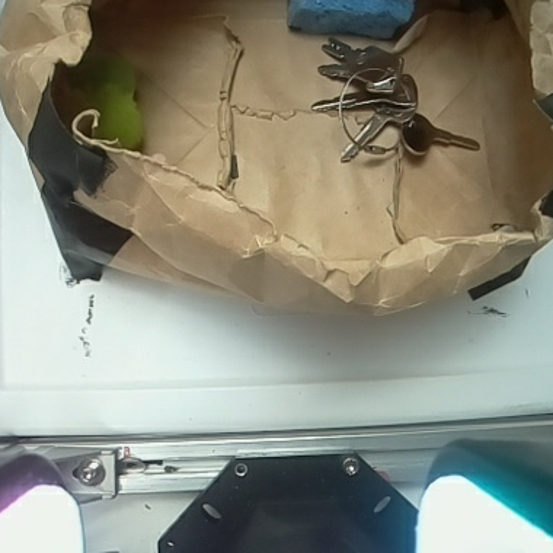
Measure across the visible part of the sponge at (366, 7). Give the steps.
True size ~ 7.3 cm
Endpoints: (289, 1), (415, 12)
Size in pixels = sqrt((415 - 289)**2 + (12 - 1)**2) = 126 px
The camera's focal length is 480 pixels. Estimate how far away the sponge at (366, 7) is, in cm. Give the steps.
Depth = focal length * true size / size in pixels = 480 * 7.3 / 126 = 27.8 cm
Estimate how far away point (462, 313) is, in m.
0.27
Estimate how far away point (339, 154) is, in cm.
28.8
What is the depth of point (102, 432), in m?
0.28
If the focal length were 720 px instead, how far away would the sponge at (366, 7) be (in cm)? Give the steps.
Depth = focal length * true size / size in pixels = 720 * 7.3 / 126 = 41.7 cm
